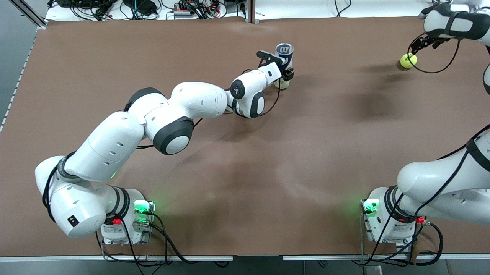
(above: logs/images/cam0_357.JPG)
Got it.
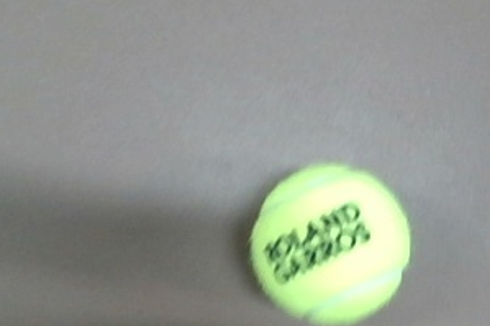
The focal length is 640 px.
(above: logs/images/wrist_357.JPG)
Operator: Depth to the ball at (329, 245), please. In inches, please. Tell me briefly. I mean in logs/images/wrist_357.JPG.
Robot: I'd estimate 9.9 inches.
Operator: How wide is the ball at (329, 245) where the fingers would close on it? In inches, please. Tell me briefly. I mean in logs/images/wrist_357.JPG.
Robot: Just about 2.6 inches.
